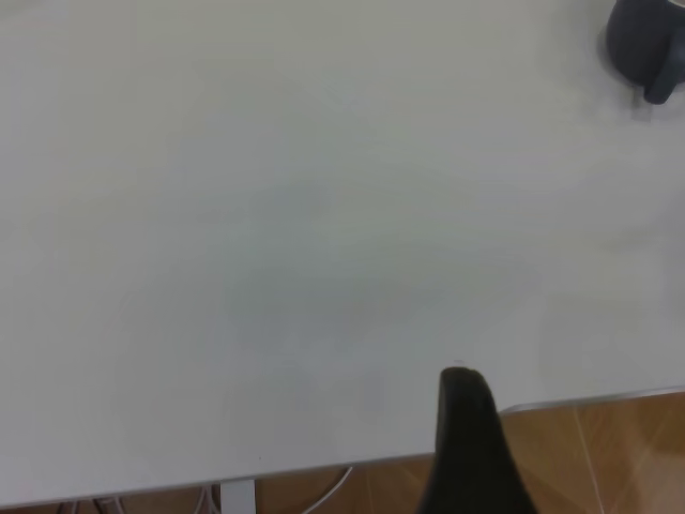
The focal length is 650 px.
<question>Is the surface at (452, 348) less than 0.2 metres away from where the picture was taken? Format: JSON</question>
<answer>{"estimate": false}</answer>
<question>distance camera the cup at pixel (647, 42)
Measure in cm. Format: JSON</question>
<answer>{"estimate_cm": 48.9}</answer>
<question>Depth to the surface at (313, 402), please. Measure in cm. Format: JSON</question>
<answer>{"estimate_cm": 44.9}</answer>
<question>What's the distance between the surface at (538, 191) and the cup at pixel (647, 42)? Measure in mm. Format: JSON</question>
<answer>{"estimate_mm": 131}</answer>
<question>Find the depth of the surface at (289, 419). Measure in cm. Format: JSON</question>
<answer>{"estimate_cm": 44.4}</answer>
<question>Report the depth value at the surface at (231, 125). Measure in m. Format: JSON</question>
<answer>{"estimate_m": 0.553}</answer>
